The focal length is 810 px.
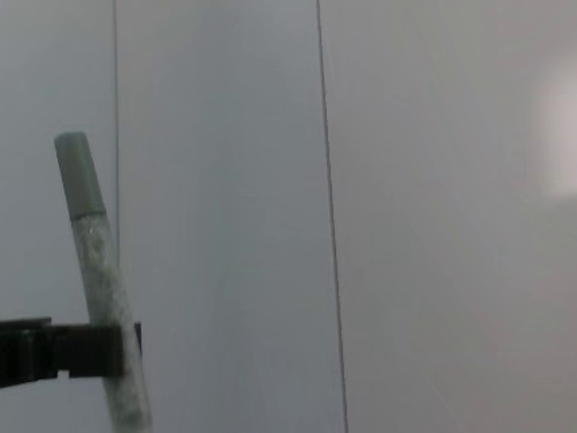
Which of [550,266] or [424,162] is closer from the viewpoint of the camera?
[550,266]

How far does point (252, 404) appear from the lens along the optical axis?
0.745 metres

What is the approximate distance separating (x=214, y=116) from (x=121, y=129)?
21.4cm

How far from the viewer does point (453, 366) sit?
569 millimetres

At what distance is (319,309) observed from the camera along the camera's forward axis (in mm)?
688

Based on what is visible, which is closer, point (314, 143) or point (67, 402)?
point (314, 143)

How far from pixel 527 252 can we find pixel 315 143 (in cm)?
24.4

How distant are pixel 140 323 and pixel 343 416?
0.358m

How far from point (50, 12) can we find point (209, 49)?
0.253 meters

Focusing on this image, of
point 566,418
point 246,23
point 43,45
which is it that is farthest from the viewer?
point 43,45

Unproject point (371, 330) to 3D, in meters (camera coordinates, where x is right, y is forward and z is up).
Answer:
(0.065, 0.635, -0.089)

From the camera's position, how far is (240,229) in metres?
0.797

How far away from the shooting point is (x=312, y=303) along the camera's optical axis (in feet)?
2.281

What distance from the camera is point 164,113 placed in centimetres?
94.9

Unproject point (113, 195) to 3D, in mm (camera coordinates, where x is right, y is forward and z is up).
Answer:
(-219, 1014, 26)

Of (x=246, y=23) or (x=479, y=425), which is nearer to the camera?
(x=479, y=425)

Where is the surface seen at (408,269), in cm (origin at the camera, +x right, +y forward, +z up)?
(9.0, 61.5, -4.0)

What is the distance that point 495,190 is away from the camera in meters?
0.563

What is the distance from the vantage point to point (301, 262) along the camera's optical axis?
71.4 cm

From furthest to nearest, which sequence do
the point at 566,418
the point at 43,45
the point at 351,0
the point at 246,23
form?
the point at 43,45 > the point at 246,23 > the point at 351,0 > the point at 566,418

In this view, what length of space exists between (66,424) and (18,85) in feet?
1.314

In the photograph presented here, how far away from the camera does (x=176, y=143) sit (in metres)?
0.918

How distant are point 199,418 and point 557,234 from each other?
0.434 metres
